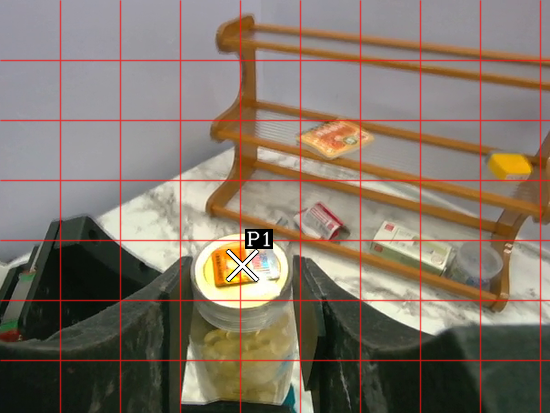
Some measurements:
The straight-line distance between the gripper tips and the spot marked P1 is 1.0 centimeters.
